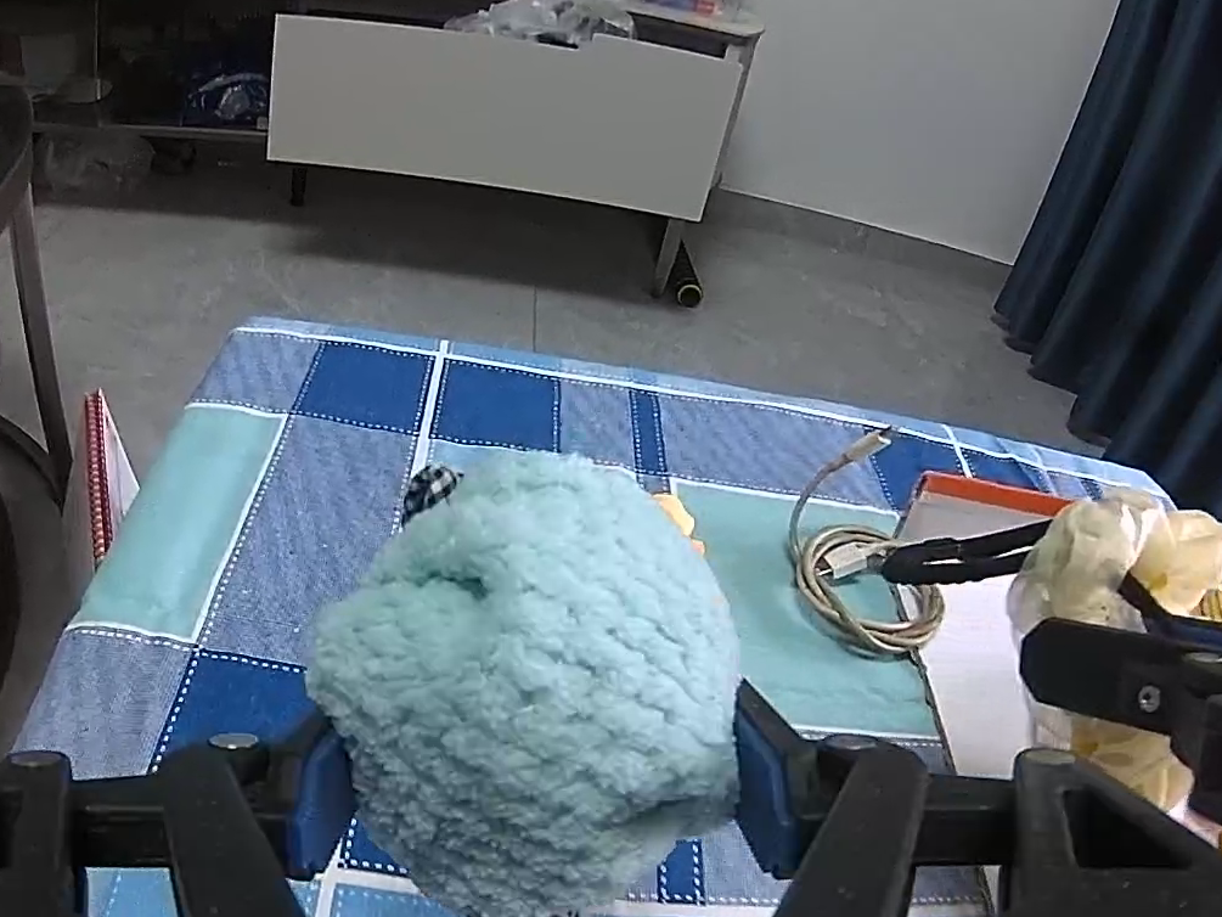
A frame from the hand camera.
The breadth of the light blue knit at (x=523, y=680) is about 6 cm.
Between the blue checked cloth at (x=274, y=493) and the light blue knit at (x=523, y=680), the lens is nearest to the light blue knit.
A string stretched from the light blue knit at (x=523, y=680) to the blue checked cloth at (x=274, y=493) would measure 24 cm.
